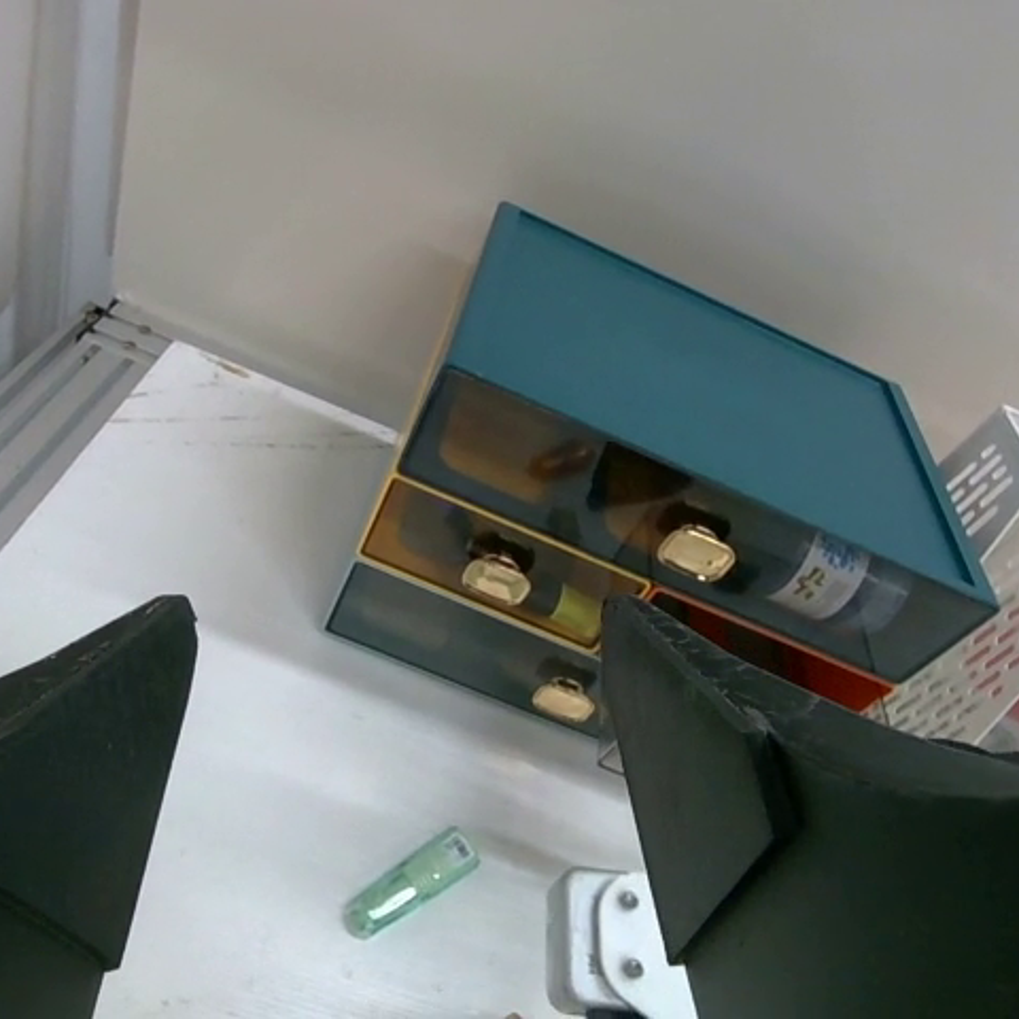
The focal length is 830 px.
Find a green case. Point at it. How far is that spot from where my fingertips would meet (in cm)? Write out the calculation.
Where the fingertips would meet: pixel (391, 612), depth ≈ 14.9 cm
Green case: pixel (410, 882), depth ≈ 45.5 cm
Forward = object depth − fingertip depth = 45.5 − 14.9 = 30.6 cm
Right of the fingertips ≈ -0.2 cm
Down from the fingertips ≈ 18.2 cm
Distance = √(forward² + right² + down²) = √(30.6² + (-0.2)² + 18.2²) = 35.6 cm
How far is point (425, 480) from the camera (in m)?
0.460
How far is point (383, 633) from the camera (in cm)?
55.0
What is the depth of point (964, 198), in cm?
57.1
